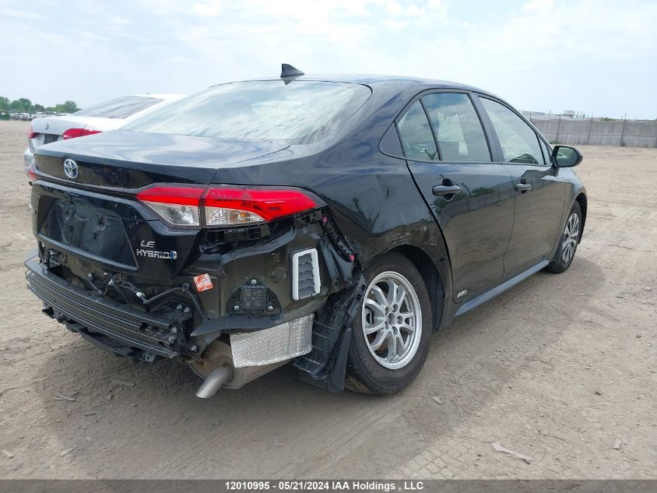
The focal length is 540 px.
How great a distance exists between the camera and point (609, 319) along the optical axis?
4384mm

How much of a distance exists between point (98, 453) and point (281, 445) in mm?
865

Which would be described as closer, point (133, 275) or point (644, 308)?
point (133, 275)

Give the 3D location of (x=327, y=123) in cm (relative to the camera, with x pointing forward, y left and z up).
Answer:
(285, 1, 65)

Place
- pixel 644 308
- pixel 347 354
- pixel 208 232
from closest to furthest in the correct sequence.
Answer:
pixel 208 232
pixel 347 354
pixel 644 308

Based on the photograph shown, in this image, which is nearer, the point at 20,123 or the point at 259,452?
the point at 259,452

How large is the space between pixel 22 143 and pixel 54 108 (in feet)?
153

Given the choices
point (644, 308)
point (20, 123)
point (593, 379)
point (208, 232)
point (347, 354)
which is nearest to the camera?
point (208, 232)

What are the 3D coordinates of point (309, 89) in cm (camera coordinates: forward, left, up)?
(331, 12, 96)

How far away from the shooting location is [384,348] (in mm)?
3172

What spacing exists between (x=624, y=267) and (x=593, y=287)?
0.98m

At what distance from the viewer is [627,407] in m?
3.10

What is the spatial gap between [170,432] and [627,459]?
2270mm

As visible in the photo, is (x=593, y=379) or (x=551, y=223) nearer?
(x=593, y=379)

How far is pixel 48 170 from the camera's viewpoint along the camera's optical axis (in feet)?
9.20

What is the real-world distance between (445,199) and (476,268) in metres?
0.68

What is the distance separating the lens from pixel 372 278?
288cm

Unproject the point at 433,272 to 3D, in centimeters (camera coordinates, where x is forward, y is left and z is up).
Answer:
(336, -65, -16)

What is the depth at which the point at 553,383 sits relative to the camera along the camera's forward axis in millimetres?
3339

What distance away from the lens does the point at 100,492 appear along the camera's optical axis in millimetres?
2304

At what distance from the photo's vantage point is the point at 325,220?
2543 millimetres

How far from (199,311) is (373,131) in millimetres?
1354

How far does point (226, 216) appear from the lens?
7.46ft
